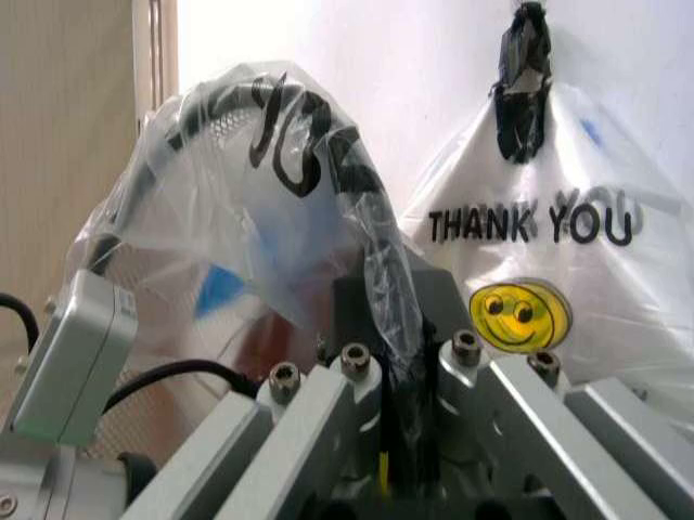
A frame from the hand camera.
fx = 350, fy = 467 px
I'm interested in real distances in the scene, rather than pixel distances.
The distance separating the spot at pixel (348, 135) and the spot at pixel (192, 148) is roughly 0.076 metres.
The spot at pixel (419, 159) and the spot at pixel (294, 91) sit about 0.390 metres from each other.
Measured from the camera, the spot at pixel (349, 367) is 0.093 metres away.
